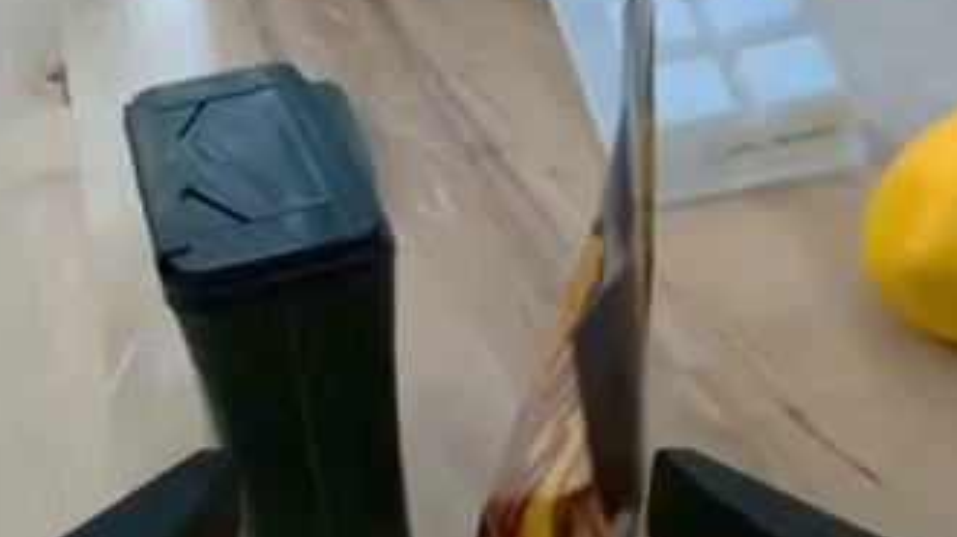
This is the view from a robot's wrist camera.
Q1. If the hand keeps moving straight where it points, how far until the fingertips are level with the black lid at 250,164?
A1. About 1.6 in

Q2. Tell me the sideways distance I'd have to cover to line up with the black lid at 250,164.
A2. Left 1.1 in

Q3. in gripper frame, up/down to the black lid at 250,164?
A3. Up 1.2 in

